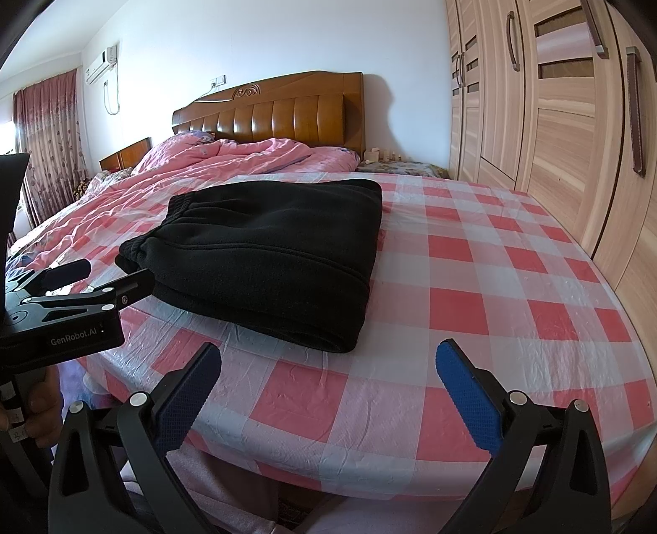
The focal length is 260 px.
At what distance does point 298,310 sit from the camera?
17.6 cm

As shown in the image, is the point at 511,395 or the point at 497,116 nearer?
the point at 511,395

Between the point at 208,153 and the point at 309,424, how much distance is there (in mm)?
1702

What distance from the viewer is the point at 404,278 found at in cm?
26.5

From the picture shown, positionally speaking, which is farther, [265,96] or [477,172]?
[265,96]

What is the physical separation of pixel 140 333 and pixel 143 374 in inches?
2.35

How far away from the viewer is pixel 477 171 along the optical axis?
96.0cm

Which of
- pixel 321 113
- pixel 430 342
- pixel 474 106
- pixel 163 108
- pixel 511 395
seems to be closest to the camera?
pixel 511 395

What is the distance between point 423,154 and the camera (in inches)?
65.46

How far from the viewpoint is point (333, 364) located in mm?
190

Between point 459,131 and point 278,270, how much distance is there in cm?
151.6

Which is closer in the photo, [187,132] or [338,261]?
[338,261]

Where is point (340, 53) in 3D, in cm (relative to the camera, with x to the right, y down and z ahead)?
(8.1, -152.5, 138.5)

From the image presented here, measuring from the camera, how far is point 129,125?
2.111 meters

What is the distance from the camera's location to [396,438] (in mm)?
135

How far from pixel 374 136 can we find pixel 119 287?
74.73 inches

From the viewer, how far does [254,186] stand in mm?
349

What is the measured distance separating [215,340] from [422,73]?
1929 mm

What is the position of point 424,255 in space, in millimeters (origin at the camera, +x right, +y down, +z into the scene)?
(115, -14, 297)

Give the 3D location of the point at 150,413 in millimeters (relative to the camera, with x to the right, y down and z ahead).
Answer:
(-55, 45, 56)

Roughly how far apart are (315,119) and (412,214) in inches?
59.96

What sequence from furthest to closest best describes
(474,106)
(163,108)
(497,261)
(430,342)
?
(163,108)
(474,106)
(497,261)
(430,342)

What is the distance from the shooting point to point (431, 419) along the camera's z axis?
142 millimetres
